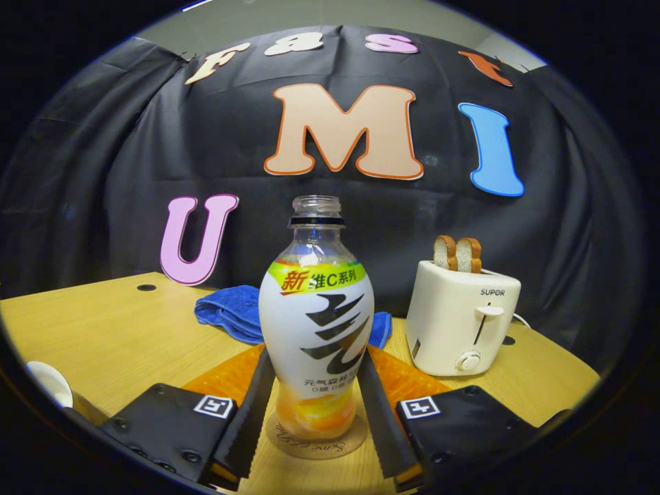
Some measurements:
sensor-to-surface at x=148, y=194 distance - 55.8 cm
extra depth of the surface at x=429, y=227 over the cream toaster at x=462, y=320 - 21.9 cm
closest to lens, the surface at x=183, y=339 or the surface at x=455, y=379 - the surface at x=455, y=379
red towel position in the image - not in the image
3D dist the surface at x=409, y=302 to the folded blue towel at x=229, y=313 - 36.3 cm
